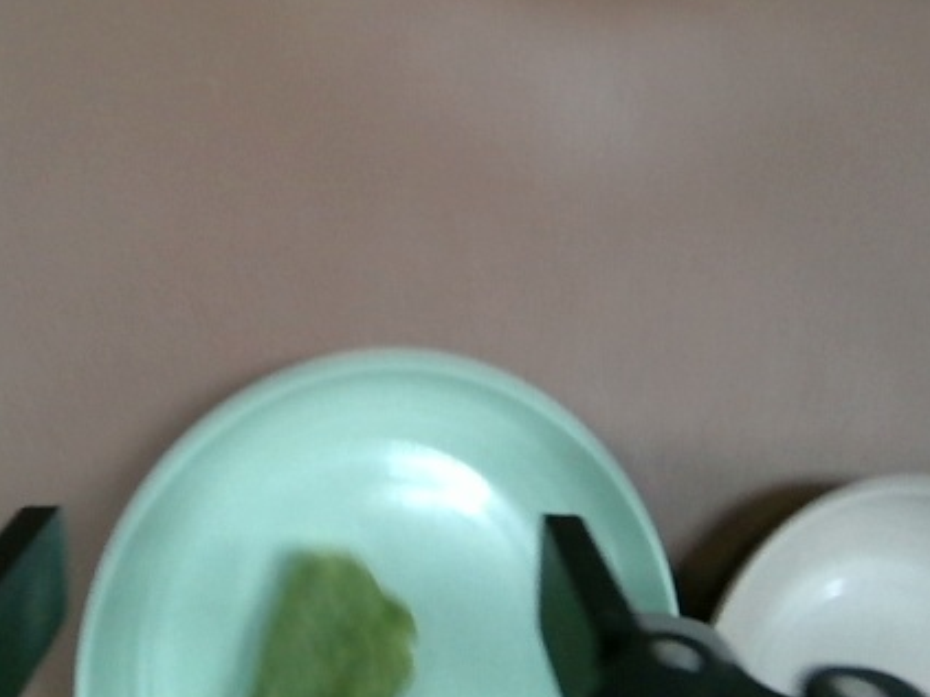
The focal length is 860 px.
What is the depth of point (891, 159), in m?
0.35
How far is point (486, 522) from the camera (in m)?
0.29
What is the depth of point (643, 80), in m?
0.34
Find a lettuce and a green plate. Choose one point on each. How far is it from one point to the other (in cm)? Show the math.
Lettuce: pixel (335, 676), depth ≈ 26.2 cm
Green plate: pixel (394, 438), depth ≈ 28.7 cm
Gap in the image plane ≈ 7.1 cm
Depth gap = 28.7 − 26.2 = 2.5 cm
Total distance = √(gap in the image plane² + depth gap²) = √(7.1² + 2.5²) = 7.5 cm
